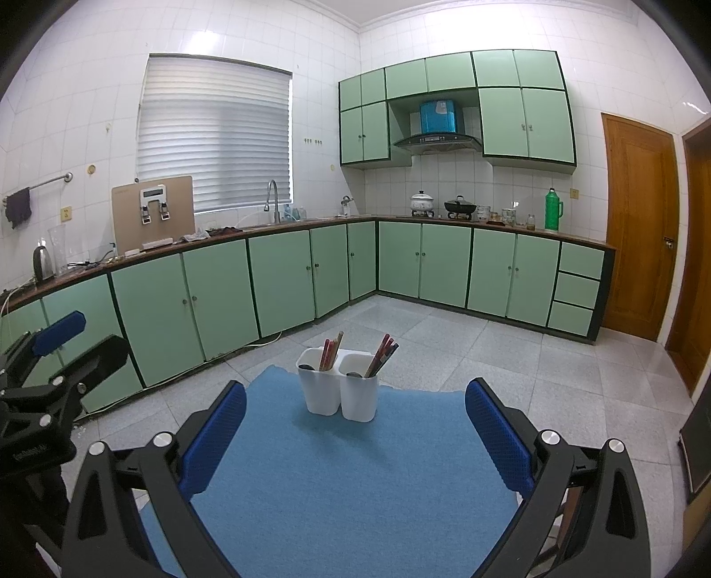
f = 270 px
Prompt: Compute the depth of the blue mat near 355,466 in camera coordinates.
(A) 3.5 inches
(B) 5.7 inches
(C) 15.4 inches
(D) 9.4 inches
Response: C

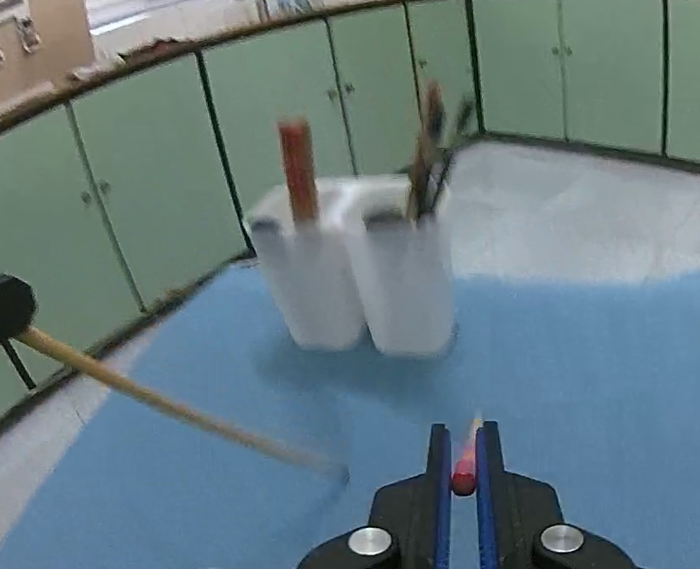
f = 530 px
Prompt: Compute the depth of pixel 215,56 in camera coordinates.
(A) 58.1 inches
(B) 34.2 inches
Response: A

